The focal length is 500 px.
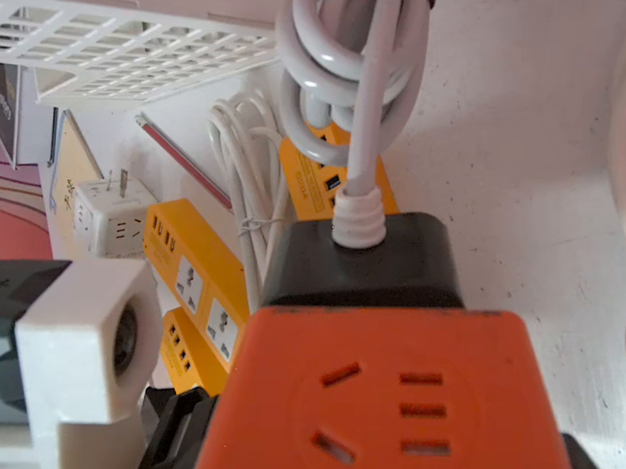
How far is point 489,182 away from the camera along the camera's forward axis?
8.97 inches

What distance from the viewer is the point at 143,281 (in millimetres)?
154

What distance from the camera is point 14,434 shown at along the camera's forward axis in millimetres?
147

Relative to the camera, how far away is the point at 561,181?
0.201 m

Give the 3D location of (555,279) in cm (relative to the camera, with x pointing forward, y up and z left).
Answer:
(21.1, -1.8, -10.8)

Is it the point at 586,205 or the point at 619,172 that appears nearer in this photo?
the point at 619,172

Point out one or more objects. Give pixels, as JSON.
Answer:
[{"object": "black plug", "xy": [360, 261]}, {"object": "white cable", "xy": [369, 138]}, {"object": "socket", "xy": [383, 431]}]

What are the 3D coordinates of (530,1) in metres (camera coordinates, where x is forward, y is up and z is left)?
(0.199, 0.095, -0.095)

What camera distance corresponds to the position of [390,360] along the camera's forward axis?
0.300 ft

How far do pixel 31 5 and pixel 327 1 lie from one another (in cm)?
14.3

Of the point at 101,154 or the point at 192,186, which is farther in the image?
the point at 101,154

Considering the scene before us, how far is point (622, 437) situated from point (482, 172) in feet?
0.397

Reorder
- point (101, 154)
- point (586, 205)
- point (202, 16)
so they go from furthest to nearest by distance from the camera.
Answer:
point (101, 154) → point (202, 16) → point (586, 205)

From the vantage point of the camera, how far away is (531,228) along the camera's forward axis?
0.706 feet

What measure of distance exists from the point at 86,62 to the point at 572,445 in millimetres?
306

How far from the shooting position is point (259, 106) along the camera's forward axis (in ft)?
1.146

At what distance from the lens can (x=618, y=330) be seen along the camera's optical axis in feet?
0.637

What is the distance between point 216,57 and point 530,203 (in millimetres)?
204
